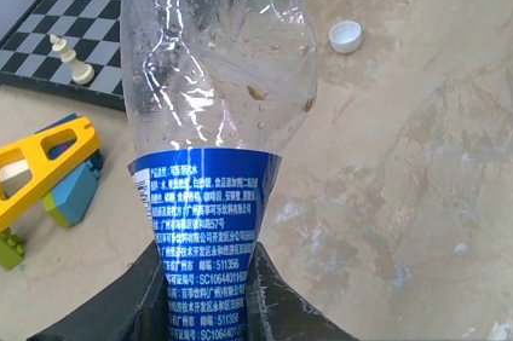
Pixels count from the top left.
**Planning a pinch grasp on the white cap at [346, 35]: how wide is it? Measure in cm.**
about 3.1cm

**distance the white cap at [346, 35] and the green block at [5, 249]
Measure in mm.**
about 381mm

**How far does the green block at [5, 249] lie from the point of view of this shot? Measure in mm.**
about 434mm

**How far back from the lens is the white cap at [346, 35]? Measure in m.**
about 0.457m

